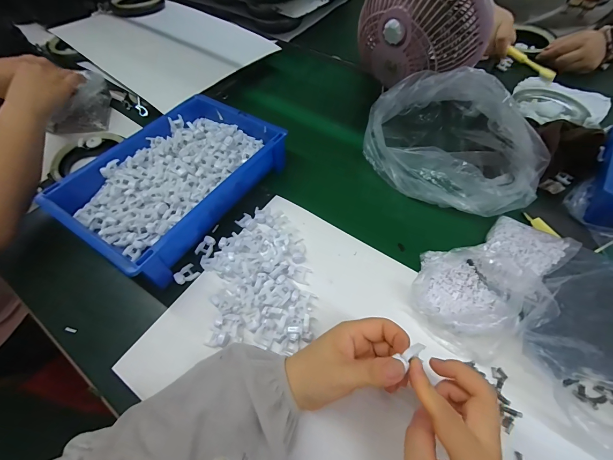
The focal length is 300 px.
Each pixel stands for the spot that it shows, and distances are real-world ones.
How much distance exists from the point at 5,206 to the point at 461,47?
2.370 ft

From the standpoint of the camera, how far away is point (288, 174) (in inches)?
20.04

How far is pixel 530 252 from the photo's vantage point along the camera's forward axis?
0.367 meters

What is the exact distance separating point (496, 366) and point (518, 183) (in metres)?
0.242

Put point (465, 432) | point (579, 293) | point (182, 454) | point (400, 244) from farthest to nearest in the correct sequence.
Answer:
point (400, 244), point (579, 293), point (182, 454), point (465, 432)

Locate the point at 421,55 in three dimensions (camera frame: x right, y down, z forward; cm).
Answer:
(18.0, -27.2, 46.6)

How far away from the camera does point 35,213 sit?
0.472 meters

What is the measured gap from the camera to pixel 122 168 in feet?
1.463

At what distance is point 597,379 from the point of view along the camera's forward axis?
12.24 inches

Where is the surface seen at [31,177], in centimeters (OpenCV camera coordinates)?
(-41.9, -8.1, 45.5)

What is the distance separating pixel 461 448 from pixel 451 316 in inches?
6.47

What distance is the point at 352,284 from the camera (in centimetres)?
39.7

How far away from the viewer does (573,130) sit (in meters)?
0.458

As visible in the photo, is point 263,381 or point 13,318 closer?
point 263,381

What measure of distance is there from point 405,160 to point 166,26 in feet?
2.478

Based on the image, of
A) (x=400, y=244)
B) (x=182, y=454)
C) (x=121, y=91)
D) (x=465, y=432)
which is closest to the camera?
(x=465, y=432)

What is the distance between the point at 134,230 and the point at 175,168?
0.113m

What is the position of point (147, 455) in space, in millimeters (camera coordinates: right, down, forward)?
(-128, 182, 240)

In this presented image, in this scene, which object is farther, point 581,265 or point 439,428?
point 581,265

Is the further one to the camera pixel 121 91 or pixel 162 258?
pixel 121 91

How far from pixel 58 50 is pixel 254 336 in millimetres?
821

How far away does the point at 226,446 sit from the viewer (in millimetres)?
257

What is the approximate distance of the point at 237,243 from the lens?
15.87 inches
